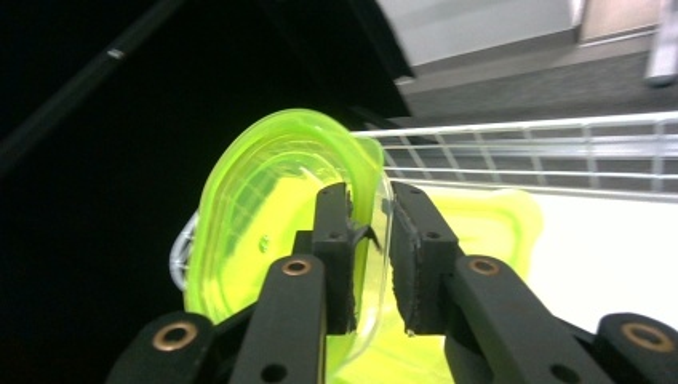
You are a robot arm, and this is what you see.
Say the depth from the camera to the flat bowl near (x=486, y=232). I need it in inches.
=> 6.4
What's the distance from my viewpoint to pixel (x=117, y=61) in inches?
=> 38.2
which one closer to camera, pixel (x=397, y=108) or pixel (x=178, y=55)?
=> pixel (x=178, y=55)
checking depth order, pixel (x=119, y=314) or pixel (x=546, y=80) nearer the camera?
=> pixel (x=119, y=314)
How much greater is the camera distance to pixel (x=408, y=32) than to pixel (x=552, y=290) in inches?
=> 63.2
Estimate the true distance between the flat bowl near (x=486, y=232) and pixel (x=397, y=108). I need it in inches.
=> 55.4
